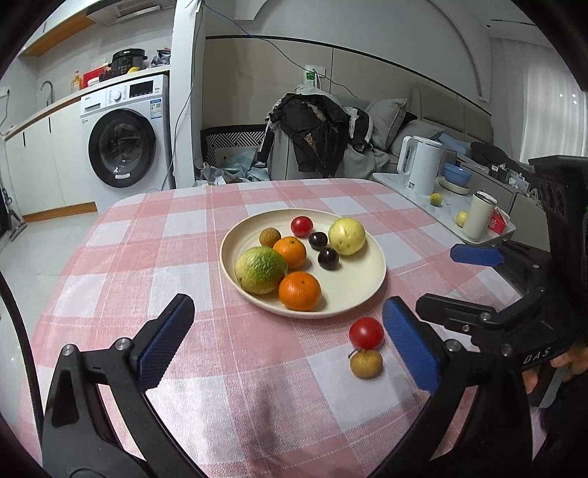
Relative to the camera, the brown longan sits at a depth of 146 mm.
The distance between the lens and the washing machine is 1095 mm.
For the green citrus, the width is 46 mm.
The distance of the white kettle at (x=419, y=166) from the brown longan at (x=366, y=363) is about 828 mm.
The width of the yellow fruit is 48 mm.
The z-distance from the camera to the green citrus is 202 mm.
